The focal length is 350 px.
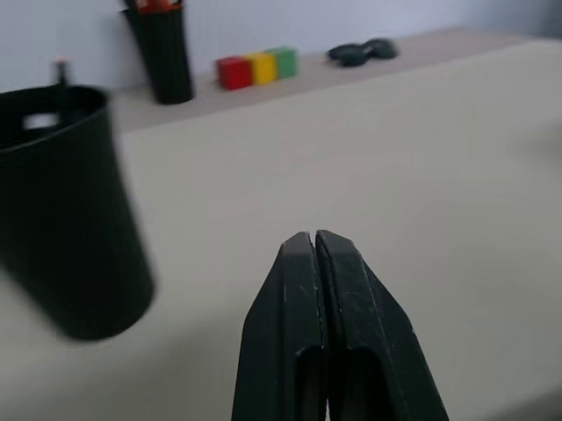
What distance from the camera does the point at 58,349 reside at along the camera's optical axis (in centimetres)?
17.8

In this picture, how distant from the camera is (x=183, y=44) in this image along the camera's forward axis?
0.456 m

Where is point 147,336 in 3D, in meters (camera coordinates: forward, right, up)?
(0.183, -0.070, -0.066)

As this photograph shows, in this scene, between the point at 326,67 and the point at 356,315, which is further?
the point at 326,67

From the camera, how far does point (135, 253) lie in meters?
0.181

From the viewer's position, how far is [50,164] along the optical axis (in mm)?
124

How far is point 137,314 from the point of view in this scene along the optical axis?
7.50 inches

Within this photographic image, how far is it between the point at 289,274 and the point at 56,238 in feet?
0.376

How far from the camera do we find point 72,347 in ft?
0.587

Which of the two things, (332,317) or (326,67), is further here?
(326,67)

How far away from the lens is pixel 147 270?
0.198m

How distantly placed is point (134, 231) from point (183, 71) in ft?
1.171

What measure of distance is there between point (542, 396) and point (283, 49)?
0.530m

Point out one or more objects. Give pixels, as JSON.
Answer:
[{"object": "cup", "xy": [66, 211]}]

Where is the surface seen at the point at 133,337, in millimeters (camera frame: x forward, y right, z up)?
(183, -78, -67)

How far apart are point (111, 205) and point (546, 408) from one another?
0.206 meters

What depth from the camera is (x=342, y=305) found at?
2.54 inches

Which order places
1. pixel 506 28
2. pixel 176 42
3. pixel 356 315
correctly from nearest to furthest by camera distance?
pixel 356 315 → pixel 176 42 → pixel 506 28
